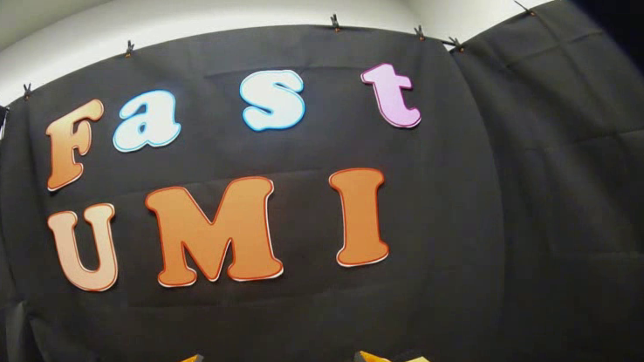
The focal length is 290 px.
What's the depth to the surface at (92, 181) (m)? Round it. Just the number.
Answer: 0.67
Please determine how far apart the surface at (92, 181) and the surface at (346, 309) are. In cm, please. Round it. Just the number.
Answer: 88
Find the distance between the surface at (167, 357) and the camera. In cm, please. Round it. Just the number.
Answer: 59
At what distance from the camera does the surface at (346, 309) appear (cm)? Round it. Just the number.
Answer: 71
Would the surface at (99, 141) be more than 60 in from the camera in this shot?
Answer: nope
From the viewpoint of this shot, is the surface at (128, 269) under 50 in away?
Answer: yep
